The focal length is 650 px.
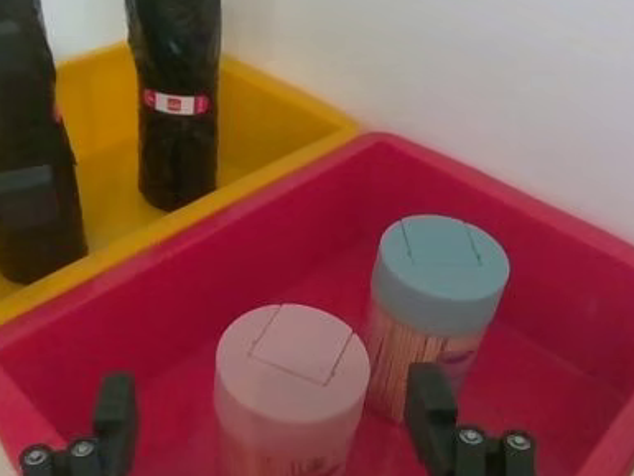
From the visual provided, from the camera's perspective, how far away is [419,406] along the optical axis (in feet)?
0.539

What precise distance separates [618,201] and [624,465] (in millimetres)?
136

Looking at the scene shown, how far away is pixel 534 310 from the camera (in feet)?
1.040

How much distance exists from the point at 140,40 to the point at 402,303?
18.2 centimetres

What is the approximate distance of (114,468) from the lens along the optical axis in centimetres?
13.4

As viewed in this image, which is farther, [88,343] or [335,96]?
[335,96]

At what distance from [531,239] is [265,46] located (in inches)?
7.49

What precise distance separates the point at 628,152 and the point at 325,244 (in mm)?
143

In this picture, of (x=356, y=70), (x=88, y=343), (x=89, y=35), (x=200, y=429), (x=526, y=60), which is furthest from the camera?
(x=89, y=35)

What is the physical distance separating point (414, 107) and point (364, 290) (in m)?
0.098

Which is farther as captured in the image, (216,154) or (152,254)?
(216,154)

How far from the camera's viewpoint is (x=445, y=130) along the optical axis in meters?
0.337

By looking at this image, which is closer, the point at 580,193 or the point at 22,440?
the point at 22,440

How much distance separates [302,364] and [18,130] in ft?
0.515

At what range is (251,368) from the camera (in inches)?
7.75

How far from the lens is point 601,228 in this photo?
12.07 inches

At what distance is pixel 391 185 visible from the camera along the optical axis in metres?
0.342

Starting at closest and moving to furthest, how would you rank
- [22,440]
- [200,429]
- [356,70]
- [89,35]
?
[22,440]
[200,429]
[356,70]
[89,35]

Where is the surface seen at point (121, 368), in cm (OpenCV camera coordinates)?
(-8.1, 5.4, 25.9)

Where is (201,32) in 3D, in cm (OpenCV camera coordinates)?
(-5.7, -10.1, 31.3)

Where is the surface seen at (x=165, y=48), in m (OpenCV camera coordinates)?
(-0.074, -0.092, 0.310)

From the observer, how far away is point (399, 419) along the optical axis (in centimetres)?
27.9

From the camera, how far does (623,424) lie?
21.3cm
